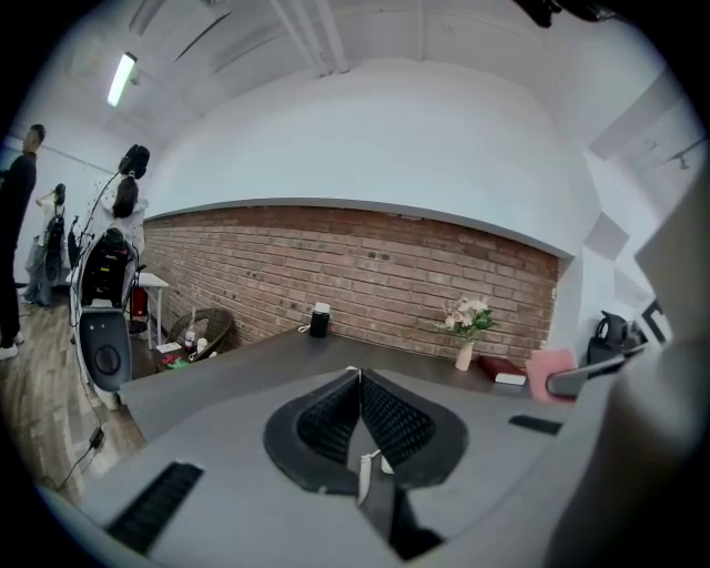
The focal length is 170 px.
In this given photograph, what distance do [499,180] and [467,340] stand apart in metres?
0.798

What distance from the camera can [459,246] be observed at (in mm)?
764

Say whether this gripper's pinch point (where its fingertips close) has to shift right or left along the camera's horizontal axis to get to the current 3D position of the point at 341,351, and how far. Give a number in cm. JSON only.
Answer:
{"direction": "left", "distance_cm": 7.5}

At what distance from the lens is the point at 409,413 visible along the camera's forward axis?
63mm

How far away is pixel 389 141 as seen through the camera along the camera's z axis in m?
0.714

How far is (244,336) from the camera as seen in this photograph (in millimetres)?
984

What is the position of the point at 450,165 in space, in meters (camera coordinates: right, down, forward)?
(0.457, -0.585, 0.652)

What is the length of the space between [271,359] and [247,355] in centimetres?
7.4

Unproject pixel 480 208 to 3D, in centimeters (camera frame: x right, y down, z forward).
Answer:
(56.7, -35.5, 62.6)

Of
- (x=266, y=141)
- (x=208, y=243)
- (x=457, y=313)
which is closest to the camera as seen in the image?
(x=457, y=313)

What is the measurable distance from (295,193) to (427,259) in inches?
30.58

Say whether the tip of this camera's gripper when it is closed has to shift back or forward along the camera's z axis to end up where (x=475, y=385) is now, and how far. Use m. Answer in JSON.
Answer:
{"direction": "forward", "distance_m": 0.376}

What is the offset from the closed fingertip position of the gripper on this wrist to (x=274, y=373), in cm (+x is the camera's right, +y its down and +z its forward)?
(-23.3, 18.7, 28.7)

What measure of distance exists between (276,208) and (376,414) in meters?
1.202

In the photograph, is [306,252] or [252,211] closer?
[306,252]

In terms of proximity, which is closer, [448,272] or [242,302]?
[448,272]

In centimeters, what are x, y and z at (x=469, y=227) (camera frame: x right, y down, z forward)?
(58.9, -30.1, 75.6)

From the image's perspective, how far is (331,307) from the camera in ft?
2.877

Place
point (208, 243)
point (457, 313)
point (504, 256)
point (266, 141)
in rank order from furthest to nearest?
1. point (208, 243)
2. point (266, 141)
3. point (504, 256)
4. point (457, 313)

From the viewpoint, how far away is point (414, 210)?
2.350 feet

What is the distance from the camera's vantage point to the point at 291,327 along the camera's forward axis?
36.11 inches

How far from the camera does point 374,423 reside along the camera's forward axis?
3.32 inches

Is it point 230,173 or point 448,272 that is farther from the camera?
point 230,173

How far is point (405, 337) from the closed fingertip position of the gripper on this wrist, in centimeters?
75.5

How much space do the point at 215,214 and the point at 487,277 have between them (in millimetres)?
2008

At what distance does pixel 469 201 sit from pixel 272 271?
44.47 inches

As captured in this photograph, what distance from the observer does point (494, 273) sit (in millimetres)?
724
